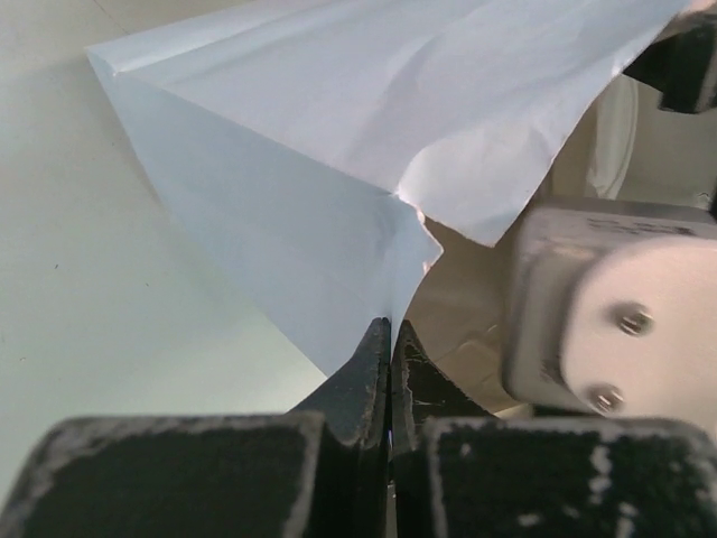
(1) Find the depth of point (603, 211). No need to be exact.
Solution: Roughly 104 mm
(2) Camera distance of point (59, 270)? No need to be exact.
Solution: Roughly 331 mm
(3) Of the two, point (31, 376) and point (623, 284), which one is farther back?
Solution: Point (31, 376)
